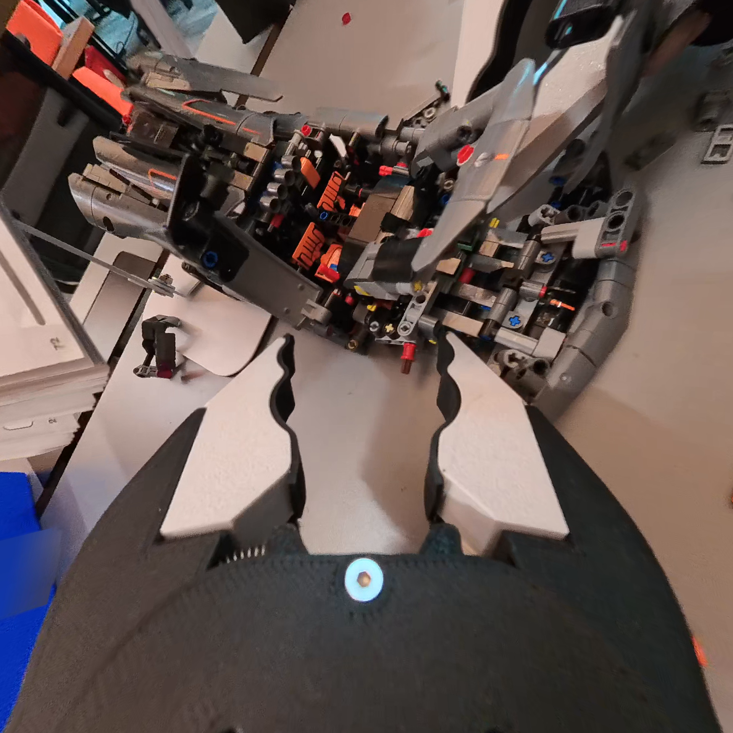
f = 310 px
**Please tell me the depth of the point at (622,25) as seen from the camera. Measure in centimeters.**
8.6 cm

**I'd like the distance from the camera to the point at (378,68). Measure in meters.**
0.244 m

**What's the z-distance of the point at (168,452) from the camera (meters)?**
0.076 m

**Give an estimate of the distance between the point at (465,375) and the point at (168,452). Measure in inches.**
3.4 in

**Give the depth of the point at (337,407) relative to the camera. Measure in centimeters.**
18.5 cm

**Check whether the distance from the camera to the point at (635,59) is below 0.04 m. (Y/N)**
N

